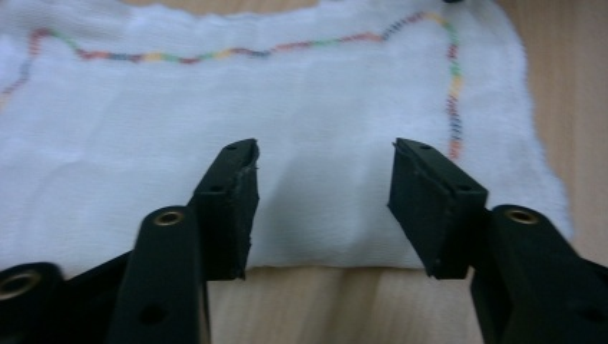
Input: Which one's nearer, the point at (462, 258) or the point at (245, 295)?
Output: the point at (462, 258)
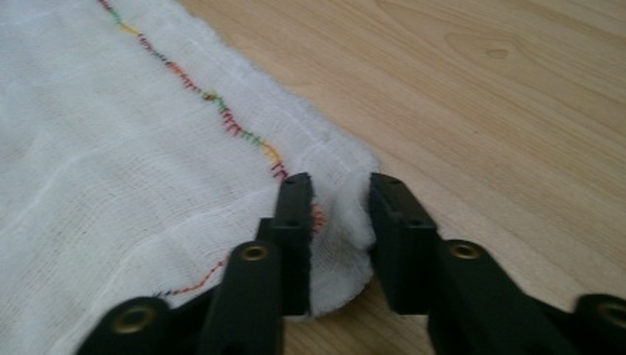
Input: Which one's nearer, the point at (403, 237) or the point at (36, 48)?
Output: the point at (403, 237)
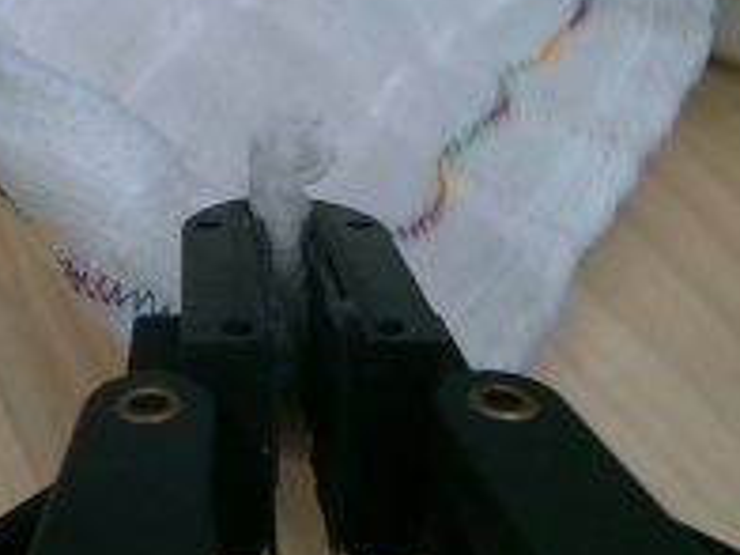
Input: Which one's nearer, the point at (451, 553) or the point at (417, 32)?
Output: the point at (451, 553)
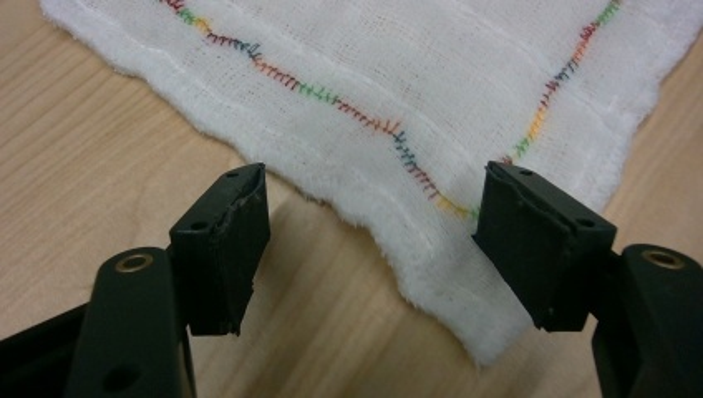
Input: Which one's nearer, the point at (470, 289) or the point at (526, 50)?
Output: the point at (470, 289)
